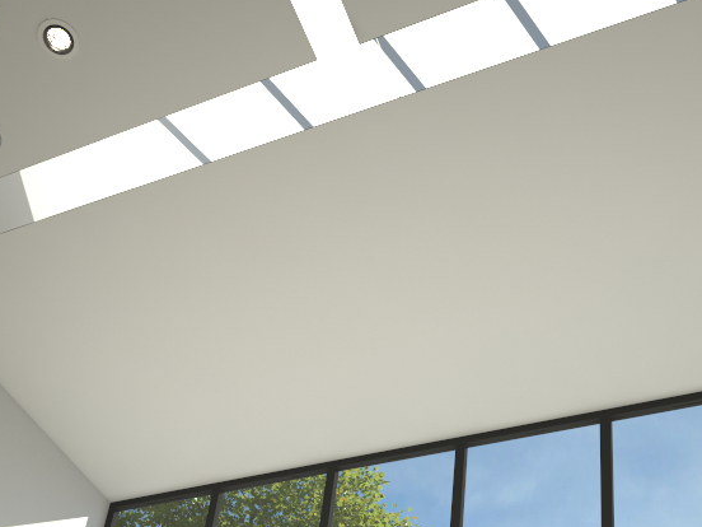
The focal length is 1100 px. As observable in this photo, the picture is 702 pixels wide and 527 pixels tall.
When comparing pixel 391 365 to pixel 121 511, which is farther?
pixel 121 511

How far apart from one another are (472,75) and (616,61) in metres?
0.60

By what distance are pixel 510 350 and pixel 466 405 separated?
1.70 feet

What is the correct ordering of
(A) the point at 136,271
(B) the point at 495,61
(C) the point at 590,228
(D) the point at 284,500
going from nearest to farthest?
(B) the point at 495,61 < (C) the point at 590,228 < (A) the point at 136,271 < (D) the point at 284,500

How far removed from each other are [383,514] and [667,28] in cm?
306

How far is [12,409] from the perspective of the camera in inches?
276

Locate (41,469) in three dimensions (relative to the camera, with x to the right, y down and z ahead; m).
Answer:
(-2.04, 1.28, 7.11)

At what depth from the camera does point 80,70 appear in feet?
17.9

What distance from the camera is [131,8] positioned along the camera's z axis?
5.23 metres

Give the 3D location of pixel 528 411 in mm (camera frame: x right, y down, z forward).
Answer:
(1062, 860, 6694)

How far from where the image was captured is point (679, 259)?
19.2ft

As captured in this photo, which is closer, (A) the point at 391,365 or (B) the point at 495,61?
(B) the point at 495,61

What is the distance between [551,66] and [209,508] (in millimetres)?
3609

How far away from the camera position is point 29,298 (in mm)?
6446

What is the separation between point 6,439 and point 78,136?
2.20 metres

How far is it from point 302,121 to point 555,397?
2260mm

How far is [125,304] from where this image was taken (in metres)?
6.41

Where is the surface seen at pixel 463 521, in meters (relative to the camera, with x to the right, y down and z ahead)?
(0.68, 1.47, 6.43)

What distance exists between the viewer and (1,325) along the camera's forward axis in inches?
260

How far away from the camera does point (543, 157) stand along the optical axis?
18.2ft

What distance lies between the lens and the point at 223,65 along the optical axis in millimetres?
5376

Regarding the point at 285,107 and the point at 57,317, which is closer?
the point at 285,107

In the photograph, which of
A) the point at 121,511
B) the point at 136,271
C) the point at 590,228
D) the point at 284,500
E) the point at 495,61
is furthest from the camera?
the point at 121,511
